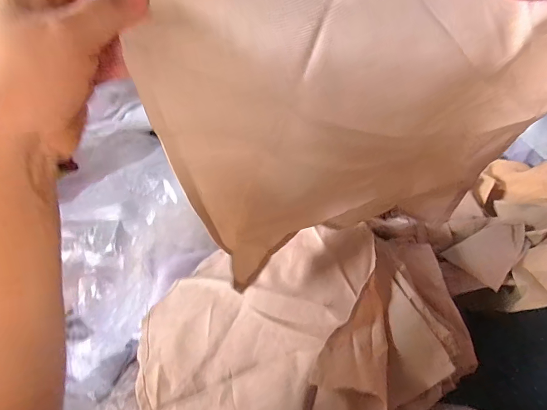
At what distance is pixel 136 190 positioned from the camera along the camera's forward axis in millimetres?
613

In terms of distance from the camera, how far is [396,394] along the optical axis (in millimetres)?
372

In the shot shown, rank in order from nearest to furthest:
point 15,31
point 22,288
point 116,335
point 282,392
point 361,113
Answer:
point 15,31 → point 22,288 → point 361,113 → point 282,392 → point 116,335

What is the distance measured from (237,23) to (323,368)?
1.094 feet

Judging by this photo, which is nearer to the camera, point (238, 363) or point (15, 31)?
point (15, 31)

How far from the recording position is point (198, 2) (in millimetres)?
228

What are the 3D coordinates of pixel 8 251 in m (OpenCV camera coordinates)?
(-0.144, 0.025, 0.218)

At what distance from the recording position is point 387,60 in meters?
0.231

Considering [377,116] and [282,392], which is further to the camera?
[282,392]

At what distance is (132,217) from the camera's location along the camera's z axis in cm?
59.6

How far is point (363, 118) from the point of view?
0.263 metres

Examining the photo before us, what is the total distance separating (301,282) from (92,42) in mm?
336

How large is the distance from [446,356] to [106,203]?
1.742 ft

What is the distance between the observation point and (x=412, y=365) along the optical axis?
1.251 feet

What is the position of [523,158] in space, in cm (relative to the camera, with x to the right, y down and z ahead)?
(43.0, -8.0, 56.8)

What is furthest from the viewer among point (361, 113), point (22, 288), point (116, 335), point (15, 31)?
point (116, 335)

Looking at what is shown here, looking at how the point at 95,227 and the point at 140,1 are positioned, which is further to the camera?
the point at 95,227

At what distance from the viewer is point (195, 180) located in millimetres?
326

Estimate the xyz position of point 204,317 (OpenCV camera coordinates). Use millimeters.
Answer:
(-82, 138, 462)

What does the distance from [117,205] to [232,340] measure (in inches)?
11.95

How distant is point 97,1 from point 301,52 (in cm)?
11.9

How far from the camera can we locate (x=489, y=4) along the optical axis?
0.739 ft

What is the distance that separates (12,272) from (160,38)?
6.39 inches
